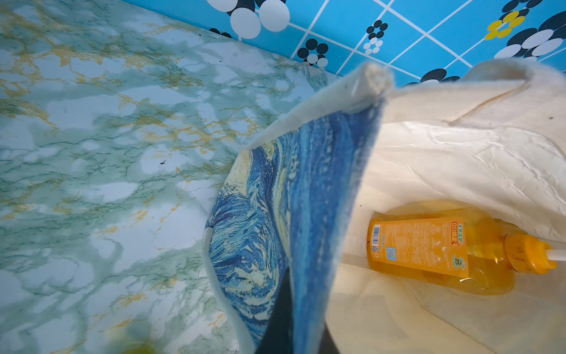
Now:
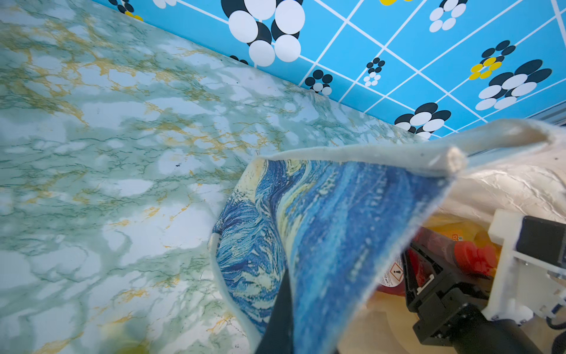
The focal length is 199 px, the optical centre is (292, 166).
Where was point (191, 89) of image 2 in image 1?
[168, 73]
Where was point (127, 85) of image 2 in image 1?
[94, 75]
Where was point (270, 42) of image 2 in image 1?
[253, 9]
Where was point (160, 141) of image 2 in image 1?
[140, 137]
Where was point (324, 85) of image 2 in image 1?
[319, 56]
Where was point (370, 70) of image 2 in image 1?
[370, 35]
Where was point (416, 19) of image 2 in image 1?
out of view
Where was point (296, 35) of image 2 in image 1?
[283, 1]
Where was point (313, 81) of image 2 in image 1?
[306, 53]
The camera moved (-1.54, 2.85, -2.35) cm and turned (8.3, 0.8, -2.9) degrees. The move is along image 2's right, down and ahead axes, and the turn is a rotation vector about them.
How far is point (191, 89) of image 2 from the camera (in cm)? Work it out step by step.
In image 1: (168, 73)
Lens distortion: small
Without the rotation = (168, 73) rotated by (-8.3, -0.8, 2.9) degrees = (175, 100)
Disparity in x = 175 - 191 = -16 px
Pixels from centre = 175 - 292 = -117 px
Depth = (focal length * move right - pixels from centre * move ahead) / disparity = (199 * (-1.54) - (-117) * (-2.35)) / (-16) = (-306.46 - 274.95) / (-16) = -581.41 / (-16) = 36.3 cm
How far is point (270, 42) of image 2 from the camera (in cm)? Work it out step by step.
In image 1: (253, 9)
Lens distortion: small, but non-square pixels can throw off triangulation
Depth by eye ≈ 40.0 cm
